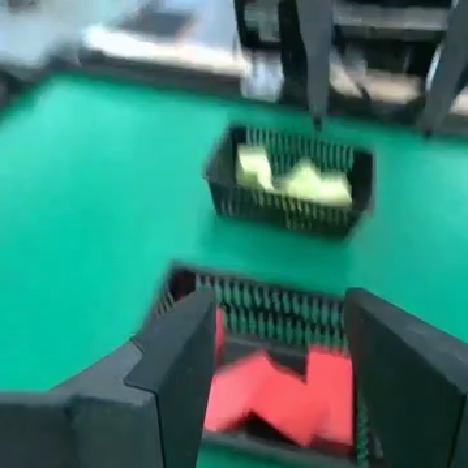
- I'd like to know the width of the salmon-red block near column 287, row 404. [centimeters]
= 4
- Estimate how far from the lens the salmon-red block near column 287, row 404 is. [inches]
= 10
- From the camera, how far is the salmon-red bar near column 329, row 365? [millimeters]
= 297
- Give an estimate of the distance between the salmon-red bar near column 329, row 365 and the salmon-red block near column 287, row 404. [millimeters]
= 47
